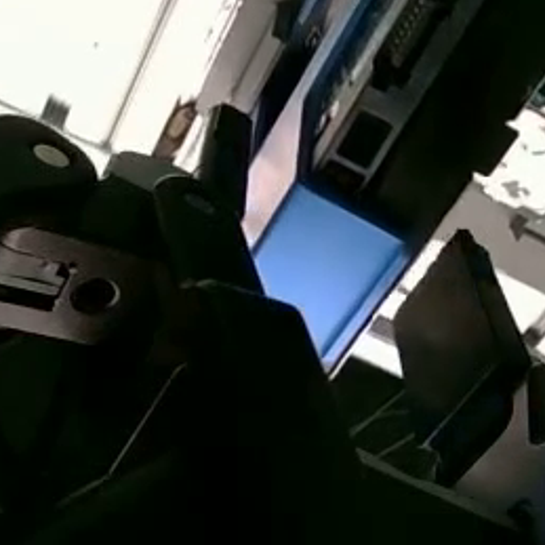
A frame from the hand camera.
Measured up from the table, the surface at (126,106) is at 0.00 m.
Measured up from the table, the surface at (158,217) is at 0.18 m.
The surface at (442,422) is 0.18 m above the table.
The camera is 0.27 m above the table.
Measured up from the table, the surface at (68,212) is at 0.18 m.
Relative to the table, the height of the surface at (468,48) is 0.16 m.
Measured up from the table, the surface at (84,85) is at 0.00 m.
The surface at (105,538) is 0.23 m above the table.
